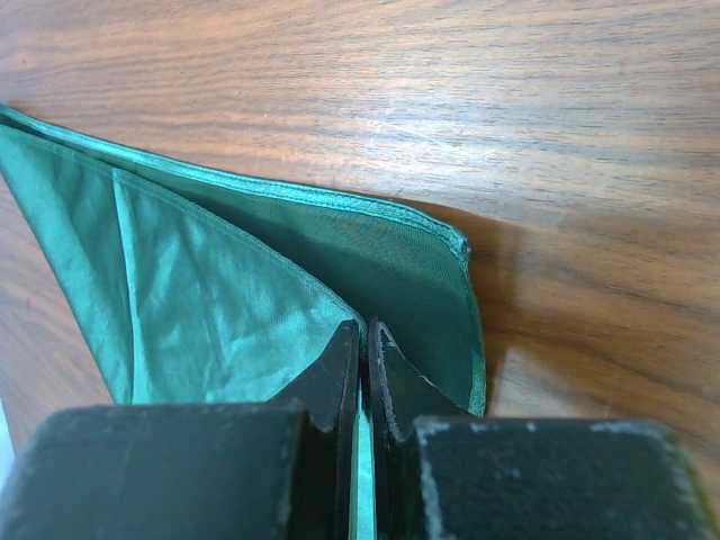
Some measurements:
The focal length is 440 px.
Q: Tell me how far into the scene the spot at pixel <608, 104> sits, measured from the camera. Use mm.
A: about 115 mm
Q: Assess if the spot at pixel <680, 326> is at a larger distance from the camera than the spot at pixel <269, 195>. Yes or no?
A: no
Q: Estimate the real-world distance between the spot at pixel <608, 104> and the spot at pixel <97, 153>. Use mm.
A: about 304 mm
Q: So how much further back is the spot at pixel <97, 153> than the spot at pixel <273, 326>, then in mm?
A: about 74 mm
Q: For the spot at pixel <273, 106> and the spot at pixel <495, 34>, which is farther from the camera?
A: the spot at pixel <273, 106>
Q: The spot at pixel <269, 195> is how far from the spot at pixel <273, 106> in mm?
A: about 38 mm
